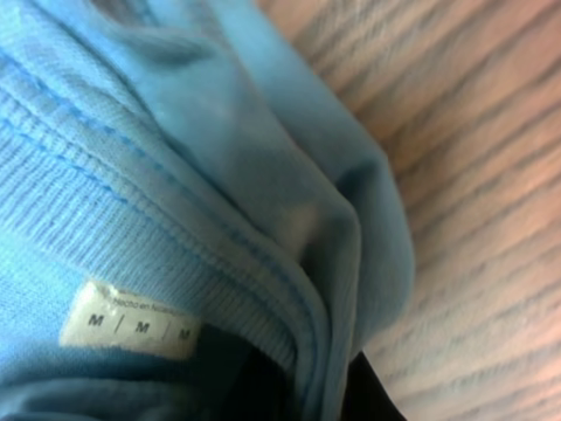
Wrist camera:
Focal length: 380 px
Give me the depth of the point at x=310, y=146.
roughly 8.5 cm

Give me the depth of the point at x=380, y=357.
roughly 9.9 cm

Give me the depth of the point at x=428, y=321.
roughly 9.5 cm

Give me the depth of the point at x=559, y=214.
roughly 8.4 cm

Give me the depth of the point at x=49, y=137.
roughly 7.8 cm

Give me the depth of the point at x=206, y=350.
roughly 9.1 cm

